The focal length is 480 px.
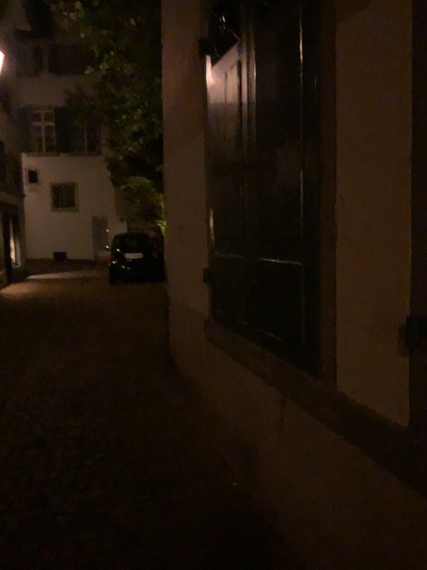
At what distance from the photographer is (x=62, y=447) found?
333 centimetres

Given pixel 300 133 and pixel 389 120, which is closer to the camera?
pixel 389 120

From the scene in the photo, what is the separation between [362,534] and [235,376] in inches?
50.7

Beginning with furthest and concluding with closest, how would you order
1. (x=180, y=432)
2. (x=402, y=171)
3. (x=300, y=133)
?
(x=180, y=432)
(x=300, y=133)
(x=402, y=171)

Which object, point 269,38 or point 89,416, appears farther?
point 89,416

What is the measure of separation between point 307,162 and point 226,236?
3.32 ft

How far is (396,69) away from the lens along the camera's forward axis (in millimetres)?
1409

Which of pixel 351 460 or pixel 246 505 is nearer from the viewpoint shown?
pixel 351 460

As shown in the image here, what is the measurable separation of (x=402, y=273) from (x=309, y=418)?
0.85m

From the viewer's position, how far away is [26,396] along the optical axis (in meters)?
4.36

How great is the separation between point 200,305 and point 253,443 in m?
1.26

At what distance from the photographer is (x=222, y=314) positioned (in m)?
3.04

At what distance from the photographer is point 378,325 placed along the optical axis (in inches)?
61.7

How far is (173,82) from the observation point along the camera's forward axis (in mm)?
3572

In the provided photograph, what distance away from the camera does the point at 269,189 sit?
2273 millimetres

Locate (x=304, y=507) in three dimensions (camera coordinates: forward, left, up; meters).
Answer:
(2.08, -0.40, -1.00)

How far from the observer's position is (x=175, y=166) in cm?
369

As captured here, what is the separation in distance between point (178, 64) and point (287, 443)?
2.74m

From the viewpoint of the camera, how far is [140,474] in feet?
9.63

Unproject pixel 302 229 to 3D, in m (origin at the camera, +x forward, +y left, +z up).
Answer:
(2.01, -0.38, 0.21)

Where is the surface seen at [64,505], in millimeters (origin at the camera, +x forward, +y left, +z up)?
(2643, 821, -1256)

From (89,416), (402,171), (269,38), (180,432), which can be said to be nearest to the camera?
(402,171)

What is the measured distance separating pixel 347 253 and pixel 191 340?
226 cm
